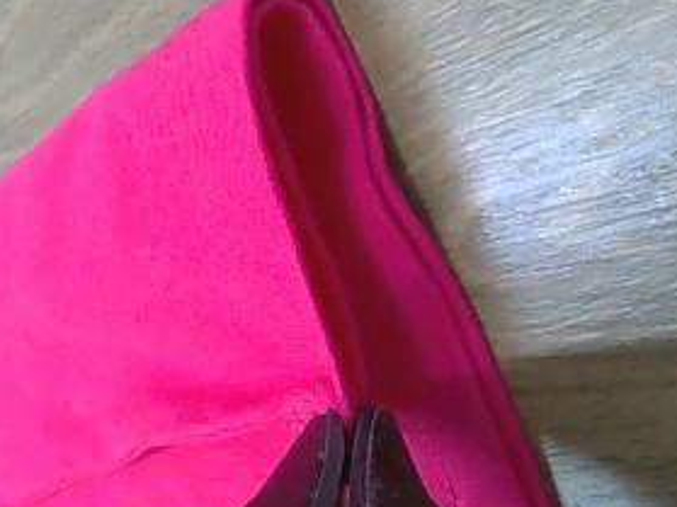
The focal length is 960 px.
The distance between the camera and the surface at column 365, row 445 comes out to 125 mm.
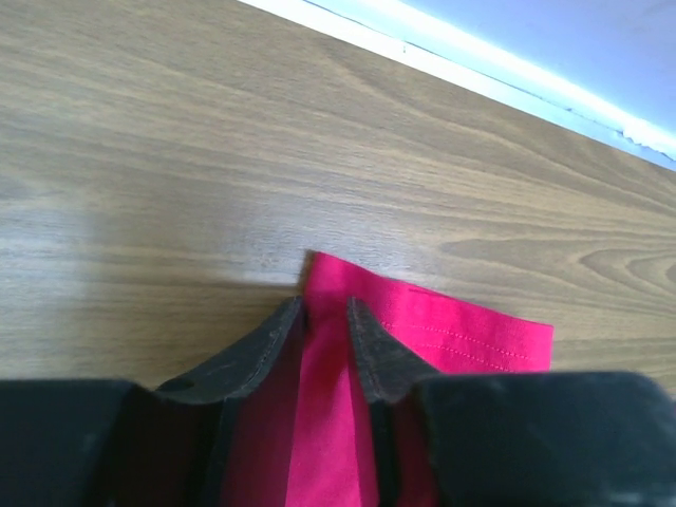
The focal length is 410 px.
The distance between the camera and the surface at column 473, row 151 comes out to 185 mm.
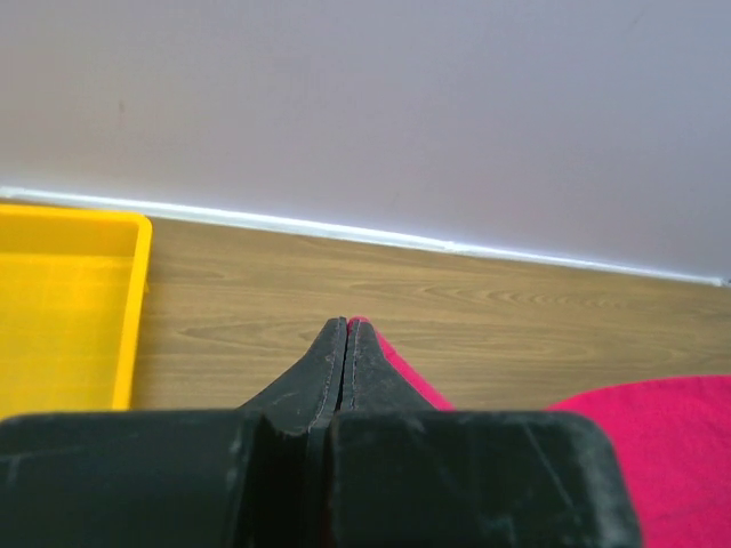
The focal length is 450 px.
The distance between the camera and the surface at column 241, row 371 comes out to 454 mm.
